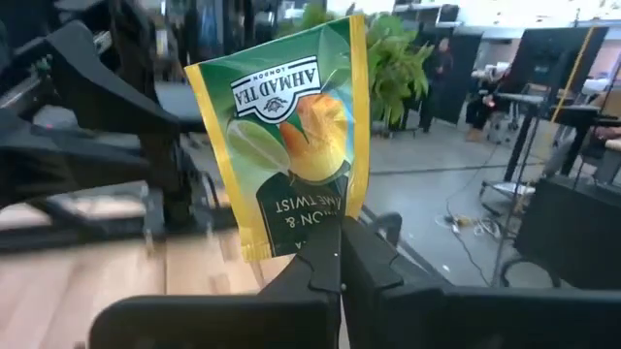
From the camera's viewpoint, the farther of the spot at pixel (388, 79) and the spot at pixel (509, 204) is the spot at pixel (509, 204).
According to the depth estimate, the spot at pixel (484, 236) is 2.4 m from the camera.
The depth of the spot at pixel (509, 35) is 4.2 m.
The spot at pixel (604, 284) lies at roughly 1.7 m from the camera.
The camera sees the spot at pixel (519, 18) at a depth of 4.0 m.
